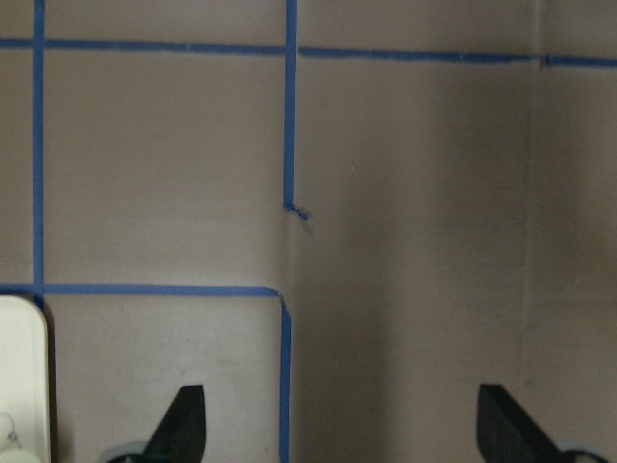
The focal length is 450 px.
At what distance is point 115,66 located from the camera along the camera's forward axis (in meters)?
0.43

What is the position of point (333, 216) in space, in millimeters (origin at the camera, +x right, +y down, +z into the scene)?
(22, -17, 441)

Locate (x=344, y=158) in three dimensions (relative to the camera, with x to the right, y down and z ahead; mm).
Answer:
(33, -73, 439)

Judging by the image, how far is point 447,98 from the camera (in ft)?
1.44

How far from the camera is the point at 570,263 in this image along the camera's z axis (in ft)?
1.48

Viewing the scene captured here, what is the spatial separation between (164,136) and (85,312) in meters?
0.19

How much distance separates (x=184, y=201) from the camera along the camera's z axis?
436mm

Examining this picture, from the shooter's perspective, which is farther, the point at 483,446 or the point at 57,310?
the point at 57,310

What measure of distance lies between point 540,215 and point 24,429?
555mm

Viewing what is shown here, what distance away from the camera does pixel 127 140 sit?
16.99 inches

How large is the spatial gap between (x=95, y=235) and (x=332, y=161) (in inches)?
9.49

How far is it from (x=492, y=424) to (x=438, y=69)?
381mm

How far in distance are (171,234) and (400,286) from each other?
232mm

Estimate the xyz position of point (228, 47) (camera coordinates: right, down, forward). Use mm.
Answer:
(-79, -179, 432)

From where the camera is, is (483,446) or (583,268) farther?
(583,268)

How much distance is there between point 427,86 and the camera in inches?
17.29

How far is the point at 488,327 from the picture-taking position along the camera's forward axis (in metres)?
0.45

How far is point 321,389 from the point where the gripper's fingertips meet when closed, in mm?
304

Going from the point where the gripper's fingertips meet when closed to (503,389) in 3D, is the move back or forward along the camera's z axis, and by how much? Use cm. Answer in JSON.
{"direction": "back", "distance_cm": 1.9}

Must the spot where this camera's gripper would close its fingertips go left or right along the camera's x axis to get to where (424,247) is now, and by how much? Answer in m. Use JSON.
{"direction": "right", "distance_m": 0.101}

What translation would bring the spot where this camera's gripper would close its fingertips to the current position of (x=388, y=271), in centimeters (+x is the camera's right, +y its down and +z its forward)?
(6.4, -1.9, 28.5)

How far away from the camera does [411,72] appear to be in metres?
0.44

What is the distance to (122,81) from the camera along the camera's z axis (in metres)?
0.43

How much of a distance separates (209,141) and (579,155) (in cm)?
36.8

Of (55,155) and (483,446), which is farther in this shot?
(55,155)
